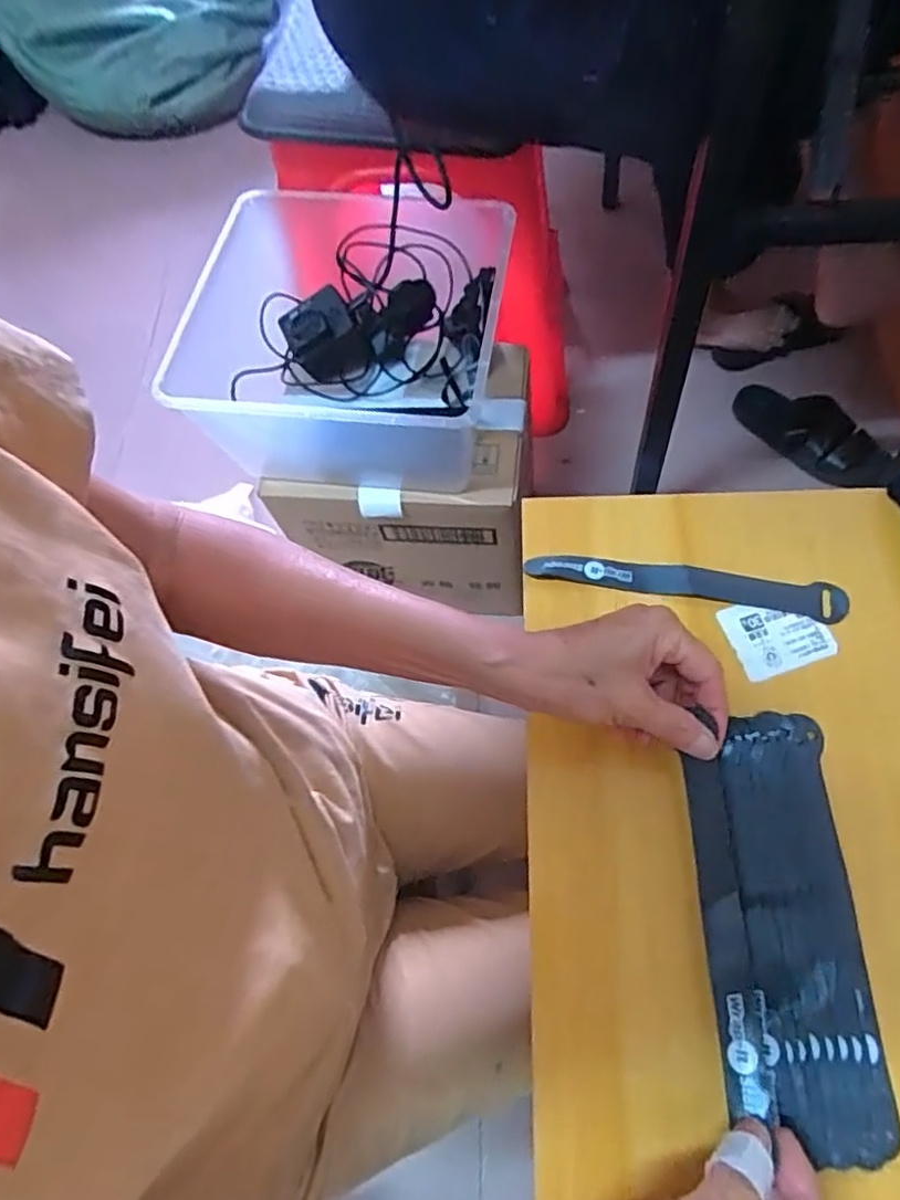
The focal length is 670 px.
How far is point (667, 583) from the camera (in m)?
0.414
